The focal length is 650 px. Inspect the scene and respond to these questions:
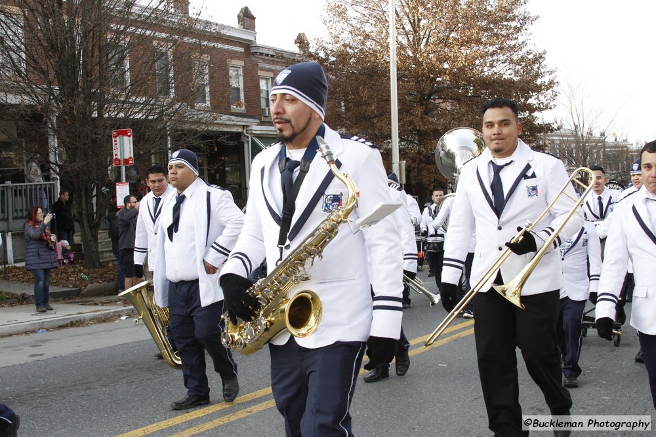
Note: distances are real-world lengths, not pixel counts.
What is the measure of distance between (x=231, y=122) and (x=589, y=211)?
1761 cm

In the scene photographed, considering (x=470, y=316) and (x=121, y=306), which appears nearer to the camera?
(x=470, y=316)

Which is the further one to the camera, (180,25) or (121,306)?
(180,25)

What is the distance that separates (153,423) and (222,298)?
111cm

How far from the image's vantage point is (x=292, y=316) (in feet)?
9.98

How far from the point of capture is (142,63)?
47.2ft

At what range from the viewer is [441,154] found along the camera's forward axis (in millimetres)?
11773

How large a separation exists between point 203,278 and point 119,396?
5.06ft

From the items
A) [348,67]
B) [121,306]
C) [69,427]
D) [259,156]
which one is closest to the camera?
[259,156]

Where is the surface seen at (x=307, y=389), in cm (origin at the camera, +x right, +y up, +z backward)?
(-9, -80, -304)

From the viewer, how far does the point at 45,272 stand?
1119 cm

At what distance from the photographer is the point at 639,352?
6.95 meters

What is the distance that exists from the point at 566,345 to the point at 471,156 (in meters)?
5.46

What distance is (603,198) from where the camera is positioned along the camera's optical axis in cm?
952

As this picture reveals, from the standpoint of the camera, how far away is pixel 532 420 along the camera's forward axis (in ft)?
15.3

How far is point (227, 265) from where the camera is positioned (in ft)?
10.8

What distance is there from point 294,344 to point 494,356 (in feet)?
5.20

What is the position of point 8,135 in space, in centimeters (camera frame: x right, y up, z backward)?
(-697, 180, -1421)

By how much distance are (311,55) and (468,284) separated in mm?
17690

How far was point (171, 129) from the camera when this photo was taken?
1512 cm

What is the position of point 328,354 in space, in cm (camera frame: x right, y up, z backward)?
(0, -61, -290)

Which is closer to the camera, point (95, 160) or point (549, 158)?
point (549, 158)

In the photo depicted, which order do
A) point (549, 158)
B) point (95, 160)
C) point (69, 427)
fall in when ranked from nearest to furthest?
point (549, 158), point (69, 427), point (95, 160)
